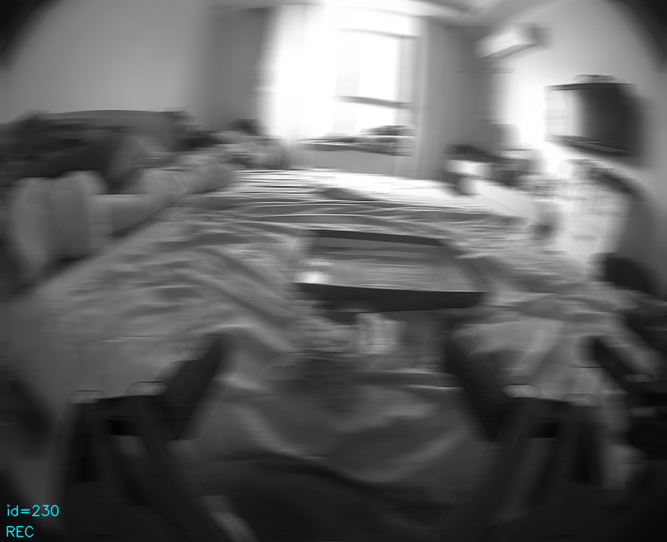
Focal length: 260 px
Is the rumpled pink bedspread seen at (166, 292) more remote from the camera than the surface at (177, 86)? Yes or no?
no
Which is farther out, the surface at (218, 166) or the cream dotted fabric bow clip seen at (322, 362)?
Ranking the surface at (218, 166) and the cream dotted fabric bow clip seen at (322, 362) by depth, the farther comes out as the surface at (218, 166).
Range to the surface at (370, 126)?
The distance between the lens and the surface at (370, 126) is 304.8 centimetres.
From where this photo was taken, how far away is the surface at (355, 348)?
In camera coordinates, the surface at (355, 348) has a depth of 23.9 centimetres.
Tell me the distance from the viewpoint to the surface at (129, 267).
The distance between the lens and the surface at (129, 267) is 39.3 centimetres.
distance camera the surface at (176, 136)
Seen from the camera, the surface at (176, 136) lies at a depth of 172.1 centimetres.
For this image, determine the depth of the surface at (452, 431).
The camera is separated from the surface at (452, 431) by 17.8 centimetres.
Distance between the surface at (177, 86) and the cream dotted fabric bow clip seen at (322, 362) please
A straight line from the surface at (177, 86) to the cream dotted fabric bow clip seen at (322, 362) would be 284.8 centimetres long.
